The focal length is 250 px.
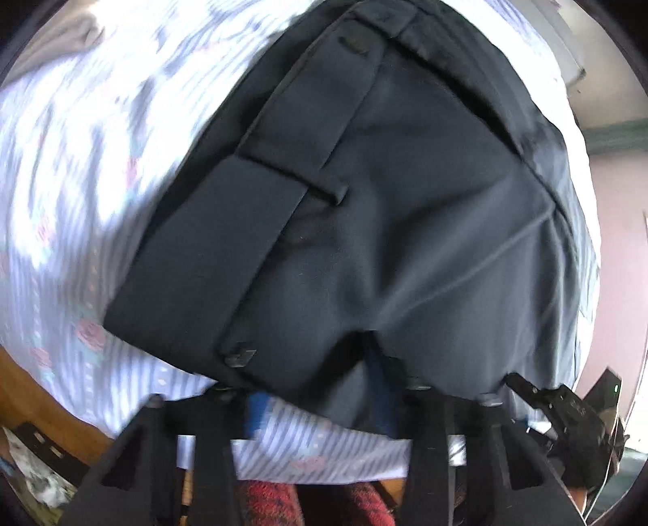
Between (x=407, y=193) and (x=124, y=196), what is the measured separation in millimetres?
137

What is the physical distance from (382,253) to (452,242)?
1.75 inches

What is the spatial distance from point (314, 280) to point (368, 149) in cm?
6.7

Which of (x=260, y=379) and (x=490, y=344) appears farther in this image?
(x=490, y=344)

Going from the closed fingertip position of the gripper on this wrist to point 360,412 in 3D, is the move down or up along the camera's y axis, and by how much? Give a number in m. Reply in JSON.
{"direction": "down", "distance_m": 0.043}

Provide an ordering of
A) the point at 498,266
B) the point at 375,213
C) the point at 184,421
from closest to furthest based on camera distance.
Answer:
the point at 184,421, the point at 375,213, the point at 498,266

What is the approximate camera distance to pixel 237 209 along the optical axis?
94mm

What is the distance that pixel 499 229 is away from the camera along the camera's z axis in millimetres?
138

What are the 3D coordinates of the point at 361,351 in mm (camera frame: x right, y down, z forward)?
(19, 36, 113)

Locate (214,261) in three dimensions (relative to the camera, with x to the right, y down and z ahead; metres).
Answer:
(-0.042, -0.005, 0.092)

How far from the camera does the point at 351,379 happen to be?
0.377 feet

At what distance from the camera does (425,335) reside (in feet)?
0.421

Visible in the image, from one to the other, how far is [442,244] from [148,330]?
0.145 meters

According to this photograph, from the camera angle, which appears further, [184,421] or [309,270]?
[309,270]

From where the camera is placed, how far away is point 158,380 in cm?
9.7

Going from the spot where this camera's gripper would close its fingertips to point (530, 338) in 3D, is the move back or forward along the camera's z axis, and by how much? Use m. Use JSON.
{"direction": "forward", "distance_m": 0.049}

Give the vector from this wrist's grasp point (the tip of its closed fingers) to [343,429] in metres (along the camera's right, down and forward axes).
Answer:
(0.014, 0.062, 0.002)

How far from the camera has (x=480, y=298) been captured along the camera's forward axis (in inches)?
5.42

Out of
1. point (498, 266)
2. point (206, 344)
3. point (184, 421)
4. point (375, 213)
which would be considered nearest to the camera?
point (184, 421)

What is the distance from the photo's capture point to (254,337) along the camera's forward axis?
3.86 inches

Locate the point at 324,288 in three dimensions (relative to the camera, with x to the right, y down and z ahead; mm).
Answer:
(2, 6, 104)

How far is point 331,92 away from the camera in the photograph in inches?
3.83

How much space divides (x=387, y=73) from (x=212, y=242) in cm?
13.0

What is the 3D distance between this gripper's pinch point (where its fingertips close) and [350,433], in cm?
6.9

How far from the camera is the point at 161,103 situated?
0.085 m

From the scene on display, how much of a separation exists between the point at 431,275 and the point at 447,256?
0.59 inches

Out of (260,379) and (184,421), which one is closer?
(184,421)
